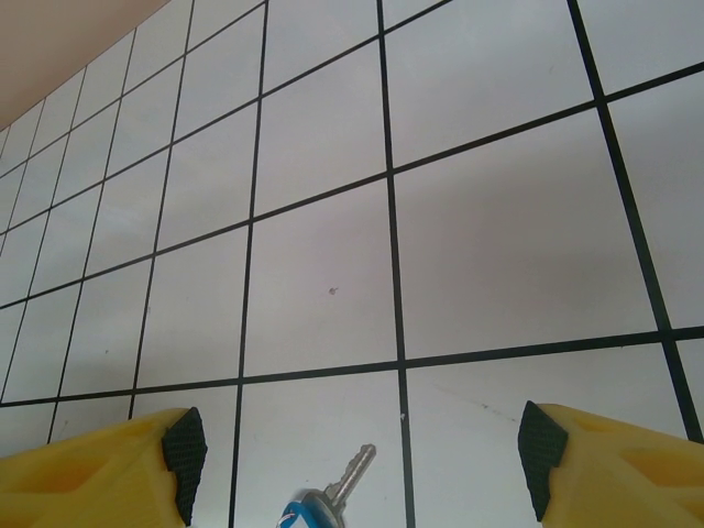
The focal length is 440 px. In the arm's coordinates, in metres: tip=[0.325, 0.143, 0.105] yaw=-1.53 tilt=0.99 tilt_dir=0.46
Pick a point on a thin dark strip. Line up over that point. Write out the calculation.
Thin dark strip: pixel (673, 360)
Going straight down, the gripper lands at: (490, 438)
Gap right in the picture ~ 0.064 m
Gap up in the picture ~ 0.022 m
Picture right, in the arm's axes = (cos(yaw), sin(yaw)) = (cos(-1.53), sin(-1.53)) = (0.041, -0.999)
Picture up, in the arm's axes = (-sin(yaw), cos(yaw)) = (0.999, 0.041)
Move = gap right * picture right + gap up * picture up = 0.064 * (0.041, -0.999) + 0.022 * (0.999, 0.041) = (0.025, -0.063) m
Target = tip + move = (0.325, 0.143) + (0.025, -0.063) = (0.350, 0.080) m
Length of the move = sqrt(0.025**2 + (-0.063)**2) = 0.068 m
Lined up before moving (within 0.02 m)? 0.068 >= 0.02, so no
